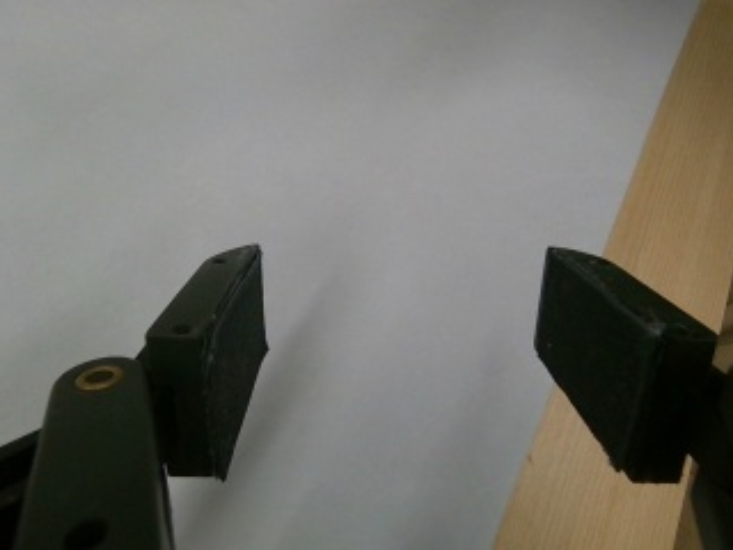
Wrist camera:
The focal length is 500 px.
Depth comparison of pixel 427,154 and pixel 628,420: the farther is pixel 427,154.
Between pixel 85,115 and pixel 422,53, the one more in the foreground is pixel 85,115.
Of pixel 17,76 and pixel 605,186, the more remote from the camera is pixel 605,186.
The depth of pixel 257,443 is 14.2 cm.
